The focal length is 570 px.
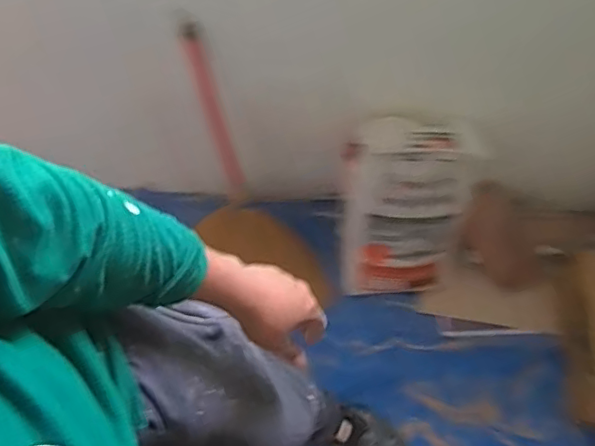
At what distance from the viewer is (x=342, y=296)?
141.9 centimetres

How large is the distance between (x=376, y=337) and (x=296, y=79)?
67.3 centimetres

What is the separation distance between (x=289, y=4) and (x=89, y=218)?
0.652m

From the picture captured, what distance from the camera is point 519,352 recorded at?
135.7 centimetres

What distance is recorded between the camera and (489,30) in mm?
1008

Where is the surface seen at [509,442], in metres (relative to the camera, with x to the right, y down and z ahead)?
(0.499, 0.516, 1.299)

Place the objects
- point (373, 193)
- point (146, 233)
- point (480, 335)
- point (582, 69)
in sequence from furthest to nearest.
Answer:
point (480, 335)
point (373, 193)
point (582, 69)
point (146, 233)

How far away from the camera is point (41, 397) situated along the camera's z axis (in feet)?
1.194

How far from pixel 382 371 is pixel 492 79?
736mm

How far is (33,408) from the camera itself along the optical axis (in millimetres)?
352

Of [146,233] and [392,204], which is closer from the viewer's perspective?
[146,233]

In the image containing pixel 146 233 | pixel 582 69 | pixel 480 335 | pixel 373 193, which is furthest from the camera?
pixel 480 335

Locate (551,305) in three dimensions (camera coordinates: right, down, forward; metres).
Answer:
(0.629, 0.204, 1.362)

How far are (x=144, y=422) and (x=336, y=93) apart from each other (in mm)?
792

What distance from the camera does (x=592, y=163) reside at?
1.230m

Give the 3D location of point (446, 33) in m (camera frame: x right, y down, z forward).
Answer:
(0.272, -0.345, 1.020)

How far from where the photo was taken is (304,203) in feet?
4.993

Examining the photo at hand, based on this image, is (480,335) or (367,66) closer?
(367,66)

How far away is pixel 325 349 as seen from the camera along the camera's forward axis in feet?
4.601

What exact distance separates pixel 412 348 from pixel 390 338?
0.060 m

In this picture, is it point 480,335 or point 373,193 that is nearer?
point 373,193

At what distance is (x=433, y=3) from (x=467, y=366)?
0.857 m

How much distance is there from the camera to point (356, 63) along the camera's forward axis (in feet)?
3.474
